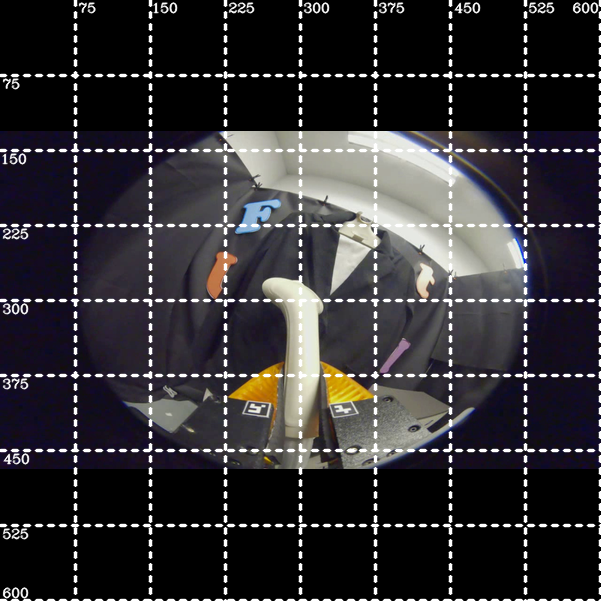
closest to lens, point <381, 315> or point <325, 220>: point <381, 315>
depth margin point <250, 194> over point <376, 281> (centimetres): 45.1
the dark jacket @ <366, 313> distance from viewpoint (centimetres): 27.2
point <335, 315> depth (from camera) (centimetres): 26.6
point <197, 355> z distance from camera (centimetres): 24.3
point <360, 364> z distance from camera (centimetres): 25.7
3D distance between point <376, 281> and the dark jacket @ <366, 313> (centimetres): 8.3
